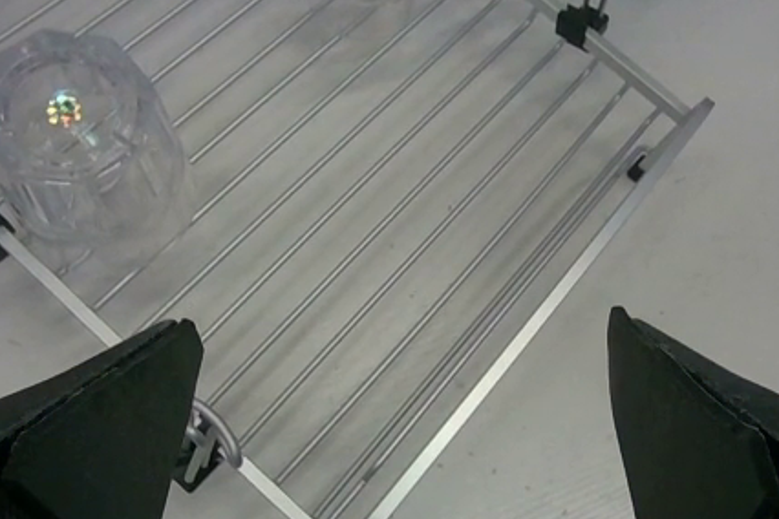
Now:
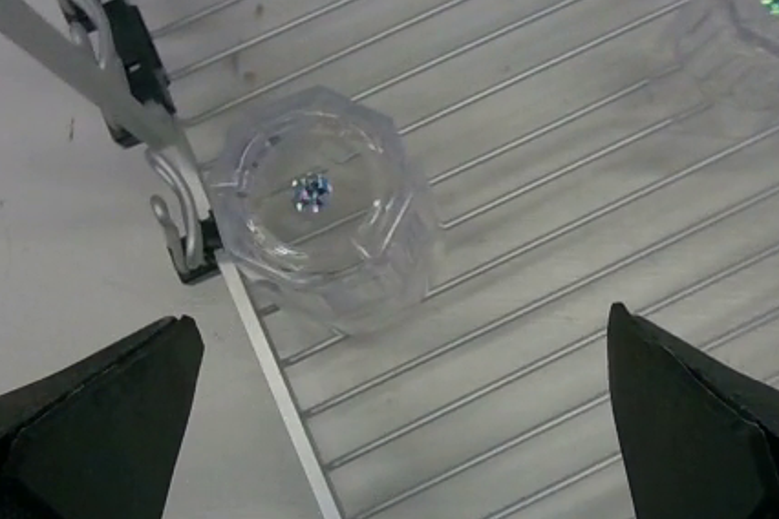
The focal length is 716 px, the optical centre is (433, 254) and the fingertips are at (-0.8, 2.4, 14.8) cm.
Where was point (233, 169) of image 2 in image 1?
out of view
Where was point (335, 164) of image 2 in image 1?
[80, 85]
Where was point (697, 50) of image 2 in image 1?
out of view
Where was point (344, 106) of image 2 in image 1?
[72, 40]
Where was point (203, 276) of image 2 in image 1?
out of view
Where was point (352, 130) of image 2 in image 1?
[86, 54]
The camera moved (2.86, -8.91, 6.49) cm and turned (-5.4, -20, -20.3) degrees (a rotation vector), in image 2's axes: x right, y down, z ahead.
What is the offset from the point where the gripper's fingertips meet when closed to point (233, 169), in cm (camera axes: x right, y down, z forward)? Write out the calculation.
In image 1: out of view, so can't triangulate
Depth ~ 22.5 cm
Right of the camera = (x - centre x) * depth / focal length = (233 - 433) * 22.5 / 716 = -6.3 cm
Down from the camera = (y - centre y) * depth / focal length = (169 - 254) * 22.5 / 716 = -2.7 cm
From the fingertips = (right, down, depth) - fingertips = (-6.3, -2.7, 22.5) - (-0.8, 2.4, 14.8) = (-5.5, -5.1, 7.7) cm
Would closing now pinch that exact spot? no
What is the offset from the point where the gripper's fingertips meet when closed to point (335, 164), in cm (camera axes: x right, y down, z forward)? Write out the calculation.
In image 1: (80, 85)
Lens distortion: small
Without the rotation = (80, 85) rotated by (5.4, 20, 20.3) degrees = (429, -34)
Parallax in y = -34 - 164 = -198 px
Pixels from centre = -34 - 254 = -288 px
Depth = (focal length * move down - pixels from centre * move ahead) / parallax = (716 * (-8.91) - (-288) * 6.49) / (-198) = (-6379.56 - (-1869.12)) / (-198) = -4510.44 / (-198) = 22.8 cm
Right of the camera = (x - centre x) * depth / focal length = (335 - 433) * 22.8 / 716 = -3.1 cm
Down from the camera = (y - centre y) * depth / focal length = (164 - 254) * 22.8 / 716 = -2.9 cm
From the fingertips = (right, down, depth) - fingertips = (-3.1, -2.9, 22.8) - (-0.8, 2.4, 14.8) = (-2.3, -5.3, 8.0) cm
Would closing now pinch that exact spot? no
